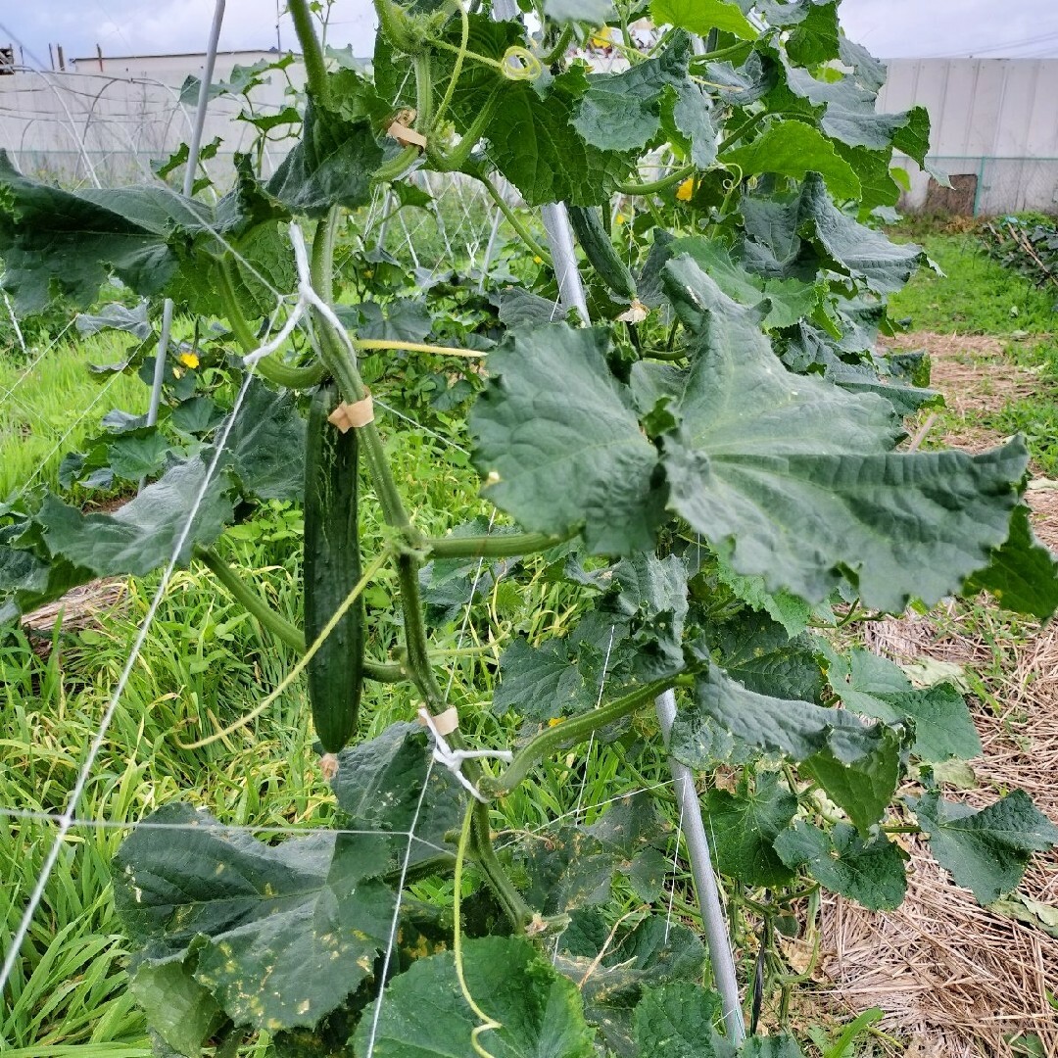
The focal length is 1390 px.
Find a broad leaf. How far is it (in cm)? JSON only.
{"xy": [254, 914], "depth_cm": 84.1}
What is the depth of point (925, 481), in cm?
65.3
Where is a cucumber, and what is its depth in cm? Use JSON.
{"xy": [331, 572], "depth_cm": 76.4}
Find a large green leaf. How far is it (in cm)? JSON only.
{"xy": [819, 473], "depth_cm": 67.6}
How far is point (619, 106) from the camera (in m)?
0.872
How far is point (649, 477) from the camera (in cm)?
65.3
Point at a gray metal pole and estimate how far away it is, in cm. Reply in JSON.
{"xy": [704, 882], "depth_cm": 108.6}
